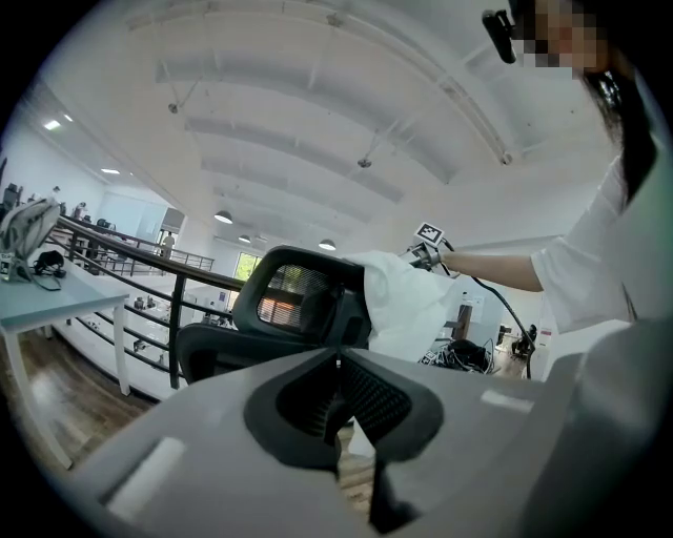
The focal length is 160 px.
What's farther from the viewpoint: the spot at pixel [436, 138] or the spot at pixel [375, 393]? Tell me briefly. The spot at pixel [436, 138], I'd say.
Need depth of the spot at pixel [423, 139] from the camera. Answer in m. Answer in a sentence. The depth is 1.86 meters.
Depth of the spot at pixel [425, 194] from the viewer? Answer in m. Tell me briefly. 2.91 meters.
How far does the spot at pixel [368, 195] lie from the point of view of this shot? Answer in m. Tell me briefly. Estimated at 3.64 meters.
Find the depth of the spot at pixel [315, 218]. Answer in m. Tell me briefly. Somewhere near 4.74 meters.
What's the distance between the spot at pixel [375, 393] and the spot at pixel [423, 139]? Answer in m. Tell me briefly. Just about 3.04 meters.
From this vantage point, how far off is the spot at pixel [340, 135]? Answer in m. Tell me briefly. Estimated at 2.25 meters.
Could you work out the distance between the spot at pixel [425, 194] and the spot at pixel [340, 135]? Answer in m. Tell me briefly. 2.06 meters or so.
